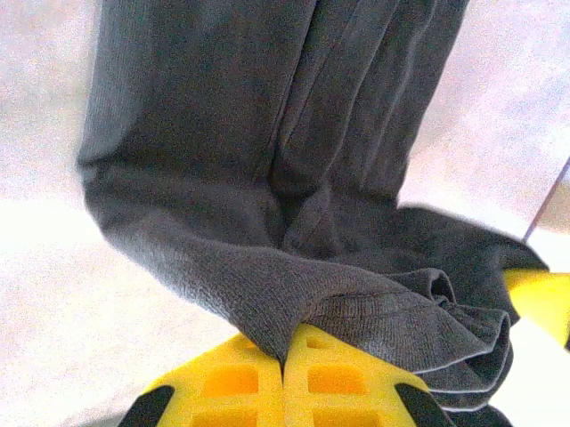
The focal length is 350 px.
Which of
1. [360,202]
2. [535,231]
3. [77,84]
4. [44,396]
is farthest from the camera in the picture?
[535,231]

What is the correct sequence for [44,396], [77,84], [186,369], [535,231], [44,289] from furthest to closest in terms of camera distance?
[535,231]
[44,396]
[44,289]
[77,84]
[186,369]

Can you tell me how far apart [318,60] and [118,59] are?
11.1cm

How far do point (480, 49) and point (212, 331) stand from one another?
308mm

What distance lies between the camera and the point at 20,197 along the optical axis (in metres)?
0.149

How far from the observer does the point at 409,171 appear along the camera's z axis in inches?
11.81

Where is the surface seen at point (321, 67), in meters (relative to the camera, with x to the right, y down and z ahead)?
(0.025, -0.089, 0.209)

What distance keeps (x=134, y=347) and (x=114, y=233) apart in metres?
0.102

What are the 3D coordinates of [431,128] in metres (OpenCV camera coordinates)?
(0.128, -0.073, 0.293)

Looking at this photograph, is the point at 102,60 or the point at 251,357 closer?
the point at 251,357

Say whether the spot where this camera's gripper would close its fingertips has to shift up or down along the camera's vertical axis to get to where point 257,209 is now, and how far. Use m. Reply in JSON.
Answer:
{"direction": "up", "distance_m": 0.038}

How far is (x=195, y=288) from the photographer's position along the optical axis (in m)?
0.086

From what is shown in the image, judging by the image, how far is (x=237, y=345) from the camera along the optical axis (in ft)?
0.257

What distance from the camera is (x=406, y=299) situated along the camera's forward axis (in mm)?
121

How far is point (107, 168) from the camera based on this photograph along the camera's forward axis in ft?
0.526

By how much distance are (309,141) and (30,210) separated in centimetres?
15.4

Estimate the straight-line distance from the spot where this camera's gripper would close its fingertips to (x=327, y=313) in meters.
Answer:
0.019

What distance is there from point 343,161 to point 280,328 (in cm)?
19.1

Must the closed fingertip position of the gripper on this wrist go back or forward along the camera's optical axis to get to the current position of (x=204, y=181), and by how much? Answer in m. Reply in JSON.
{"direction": "forward", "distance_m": 0.097}

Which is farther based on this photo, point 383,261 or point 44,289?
point 383,261

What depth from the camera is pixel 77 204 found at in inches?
6.40

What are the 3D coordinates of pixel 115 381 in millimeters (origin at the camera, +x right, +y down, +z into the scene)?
(-104, 106, 219)

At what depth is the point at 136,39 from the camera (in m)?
0.145

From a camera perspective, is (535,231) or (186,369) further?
(535,231)

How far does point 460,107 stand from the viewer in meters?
0.304

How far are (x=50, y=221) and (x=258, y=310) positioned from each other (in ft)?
0.428

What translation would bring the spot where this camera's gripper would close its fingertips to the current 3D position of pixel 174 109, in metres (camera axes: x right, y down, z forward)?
(-0.052, -0.086, 0.075)
